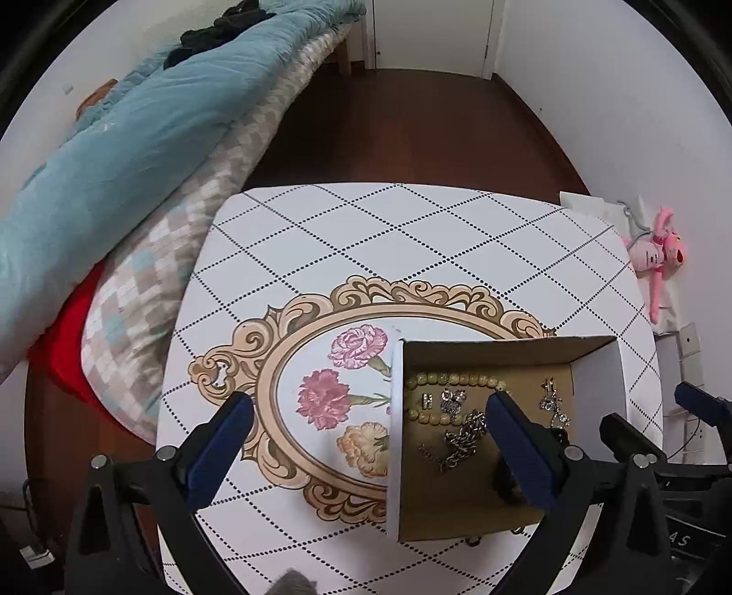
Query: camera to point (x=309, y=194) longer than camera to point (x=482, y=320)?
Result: Yes.
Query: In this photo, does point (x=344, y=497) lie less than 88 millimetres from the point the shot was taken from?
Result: No.
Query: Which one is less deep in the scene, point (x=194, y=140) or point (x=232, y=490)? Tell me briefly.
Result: Point (x=232, y=490).
